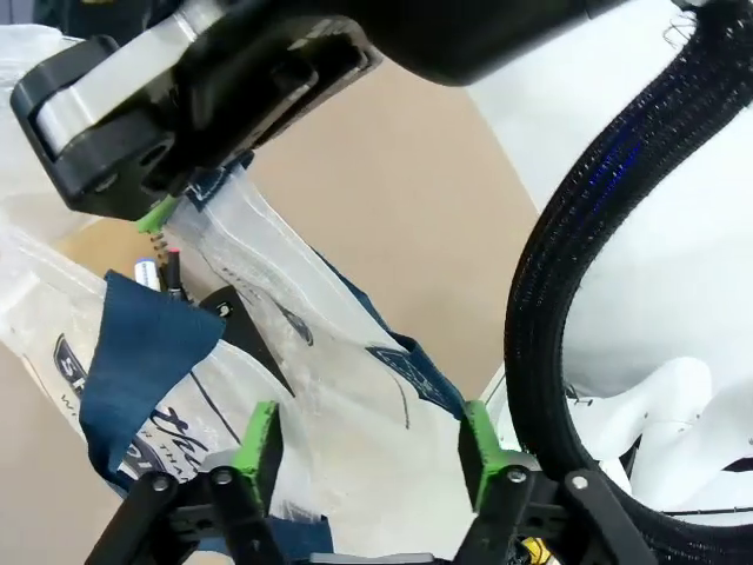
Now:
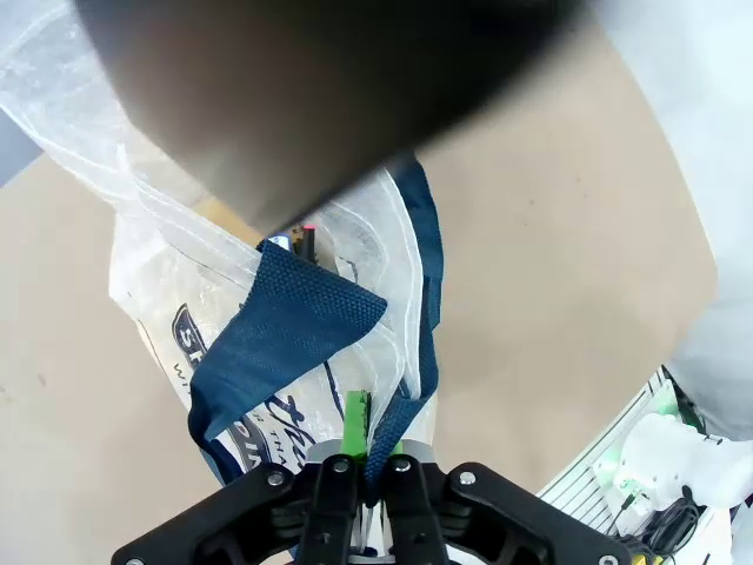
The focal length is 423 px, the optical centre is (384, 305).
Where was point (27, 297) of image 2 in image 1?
out of view
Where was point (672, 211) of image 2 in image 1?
[508, 201]
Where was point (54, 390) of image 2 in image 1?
out of view
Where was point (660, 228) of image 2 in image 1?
[498, 217]
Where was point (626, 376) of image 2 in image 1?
[485, 352]
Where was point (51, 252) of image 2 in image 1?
out of view
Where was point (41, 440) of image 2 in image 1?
out of view
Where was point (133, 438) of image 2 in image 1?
[34, 475]
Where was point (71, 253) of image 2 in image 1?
out of view
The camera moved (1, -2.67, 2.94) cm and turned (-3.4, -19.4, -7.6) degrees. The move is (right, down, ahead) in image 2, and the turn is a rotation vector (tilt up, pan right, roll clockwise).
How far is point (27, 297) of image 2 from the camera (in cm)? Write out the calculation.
Match in image 1: out of view, so can't triangulate
Depth by eye ≈ 30.6 cm
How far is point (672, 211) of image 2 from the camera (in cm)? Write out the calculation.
Match in image 1: (508, 201)
Lens distortion: too large to triangulate
Depth by eye ≈ 52.2 cm
